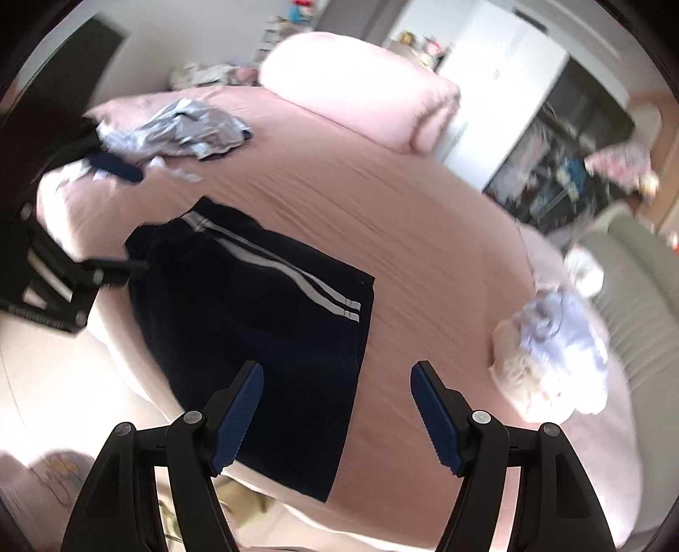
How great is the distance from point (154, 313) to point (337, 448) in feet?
0.572

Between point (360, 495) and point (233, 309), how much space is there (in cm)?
19.0

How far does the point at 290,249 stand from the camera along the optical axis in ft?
0.954

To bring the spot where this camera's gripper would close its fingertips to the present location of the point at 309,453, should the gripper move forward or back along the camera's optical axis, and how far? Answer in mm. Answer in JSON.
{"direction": "forward", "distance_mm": 29}

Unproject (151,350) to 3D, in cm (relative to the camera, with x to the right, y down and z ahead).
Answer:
(-14.6, 4.4, 16.3)

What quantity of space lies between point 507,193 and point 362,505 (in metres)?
2.209

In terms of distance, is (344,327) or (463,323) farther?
(463,323)

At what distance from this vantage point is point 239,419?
0.308ft

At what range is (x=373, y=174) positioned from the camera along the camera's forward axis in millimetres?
654

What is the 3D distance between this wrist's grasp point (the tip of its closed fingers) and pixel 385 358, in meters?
0.163

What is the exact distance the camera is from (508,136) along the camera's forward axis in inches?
52.64

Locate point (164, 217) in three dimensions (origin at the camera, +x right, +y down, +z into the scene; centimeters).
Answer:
(-23.6, -10.3, 28.5)

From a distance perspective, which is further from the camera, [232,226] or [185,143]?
[185,143]

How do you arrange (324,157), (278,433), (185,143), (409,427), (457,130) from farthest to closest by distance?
(457,130), (324,157), (185,143), (409,427), (278,433)

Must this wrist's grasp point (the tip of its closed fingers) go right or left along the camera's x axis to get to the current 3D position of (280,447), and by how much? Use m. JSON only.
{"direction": "left", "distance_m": 0.041}

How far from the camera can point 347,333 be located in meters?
0.257

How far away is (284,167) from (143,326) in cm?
44.4

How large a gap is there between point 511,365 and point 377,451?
0.656ft

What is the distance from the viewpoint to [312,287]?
0.887 ft

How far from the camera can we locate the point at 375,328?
0.305 meters

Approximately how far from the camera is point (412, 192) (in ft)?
2.237

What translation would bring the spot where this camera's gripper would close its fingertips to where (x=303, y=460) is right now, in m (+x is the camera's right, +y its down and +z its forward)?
(-0.025, 0.078, 0.024)

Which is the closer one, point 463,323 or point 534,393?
point 534,393

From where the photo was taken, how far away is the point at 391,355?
0.287m

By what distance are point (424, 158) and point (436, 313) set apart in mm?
1026

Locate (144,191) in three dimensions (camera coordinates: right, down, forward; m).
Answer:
(-0.294, -0.156, 0.293)

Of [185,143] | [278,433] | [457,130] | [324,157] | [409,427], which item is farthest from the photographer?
[457,130]
